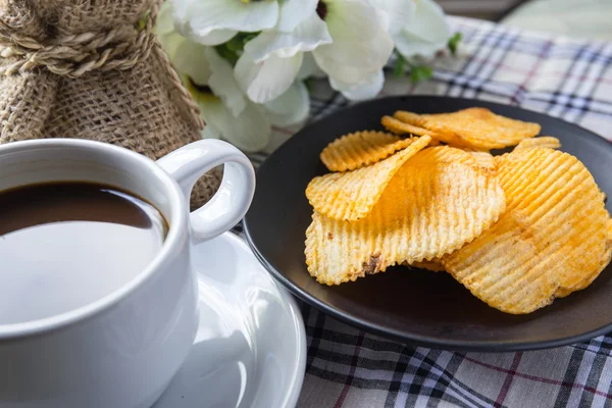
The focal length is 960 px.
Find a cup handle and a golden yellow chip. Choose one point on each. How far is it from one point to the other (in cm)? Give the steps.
Cup handle: pixel (227, 191), depth ≈ 29.3 cm
Golden yellow chip: pixel (409, 217), depth ≈ 31.8 cm
Offset in the image plane ≈ 5.9 cm
Depth offset = 31.8 - 29.3 = 2.5 cm
Straight-line distance = √(offset in the image plane² + depth offset²) = √(5.9² + 2.5²) = 6.4 cm
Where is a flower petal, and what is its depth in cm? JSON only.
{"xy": [290, 40], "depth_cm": 36.2}
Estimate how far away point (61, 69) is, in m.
0.314
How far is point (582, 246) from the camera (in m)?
0.308
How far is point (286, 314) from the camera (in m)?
0.296
